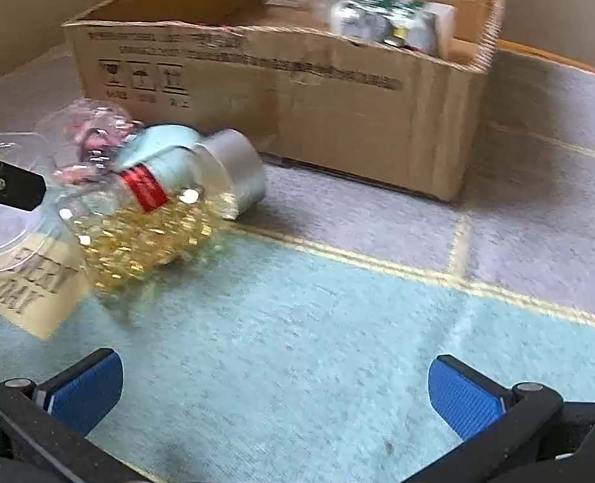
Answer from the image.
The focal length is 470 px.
**Question:** Report the depth value at the spot at (x=567, y=11). Roughly is fine. Spell it out.
**Answer:** eighty-seven centimetres

**Question:** Tell me if the spot at (x=60, y=138) is beyond 40 centimetres from the camera. Return a boolean.
**Answer:** false

**Question:** I'd like the distance from the camera to the spot at (x=430, y=135). Roughly is fine. Spell it out.
**Answer:** twenty-two centimetres

**Question:** What is the direct line distance between the spot at (x=259, y=99) and the spot at (x=382, y=430)? Roughly is fine. Spell it out.
**Answer:** seventeen centimetres

